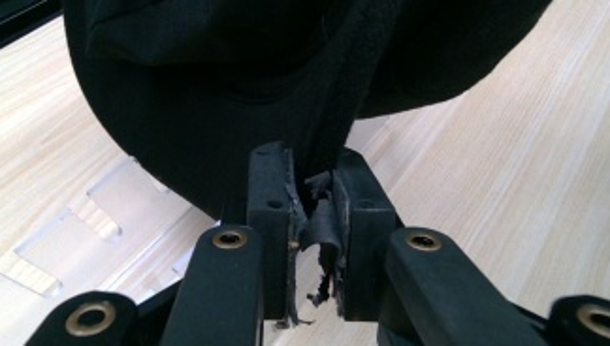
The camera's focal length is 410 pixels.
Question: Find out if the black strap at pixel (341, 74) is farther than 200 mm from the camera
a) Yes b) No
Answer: b

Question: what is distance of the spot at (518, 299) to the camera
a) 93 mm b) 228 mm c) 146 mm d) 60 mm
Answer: b

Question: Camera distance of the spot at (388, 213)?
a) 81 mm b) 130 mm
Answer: a

